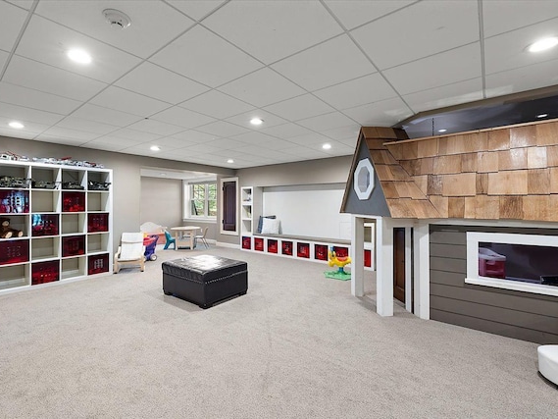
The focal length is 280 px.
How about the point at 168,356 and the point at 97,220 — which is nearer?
the point at 168,356

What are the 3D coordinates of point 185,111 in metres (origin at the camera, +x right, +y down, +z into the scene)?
(-1.15, -1.20, 3.36)

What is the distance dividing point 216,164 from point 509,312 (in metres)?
6.82

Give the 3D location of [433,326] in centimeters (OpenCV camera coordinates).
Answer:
(180, 136, 332)

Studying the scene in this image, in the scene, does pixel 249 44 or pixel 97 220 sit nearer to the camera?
pixel 249 44

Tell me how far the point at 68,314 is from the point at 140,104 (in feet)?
9.15

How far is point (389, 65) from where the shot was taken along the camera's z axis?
2.33 meters

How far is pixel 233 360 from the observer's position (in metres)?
2.48

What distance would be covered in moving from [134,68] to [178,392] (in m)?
2.61

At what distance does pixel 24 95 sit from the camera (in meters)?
2.84

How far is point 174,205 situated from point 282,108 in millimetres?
8672

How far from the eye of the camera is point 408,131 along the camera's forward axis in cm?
433

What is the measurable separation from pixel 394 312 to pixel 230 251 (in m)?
5.41

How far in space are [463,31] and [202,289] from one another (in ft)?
11.9

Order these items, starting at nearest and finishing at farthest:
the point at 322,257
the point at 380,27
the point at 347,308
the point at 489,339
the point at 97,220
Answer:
1. the point at 380,27
2. the point at 489,339
3. the point at 347,308
4. the point at 97,220
5. the point at 322,257

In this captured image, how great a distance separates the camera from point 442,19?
5.78 feet

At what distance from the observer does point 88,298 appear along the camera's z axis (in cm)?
402

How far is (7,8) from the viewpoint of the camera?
157 centimetres

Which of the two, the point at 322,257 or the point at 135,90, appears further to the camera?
the point at 322,257

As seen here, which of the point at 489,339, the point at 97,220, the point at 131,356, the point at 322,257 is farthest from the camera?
the point at 322,257

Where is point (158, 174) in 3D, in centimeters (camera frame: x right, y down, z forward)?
(-426, -124, 961)

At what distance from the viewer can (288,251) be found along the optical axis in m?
7.34

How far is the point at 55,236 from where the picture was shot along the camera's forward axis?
4.81 m
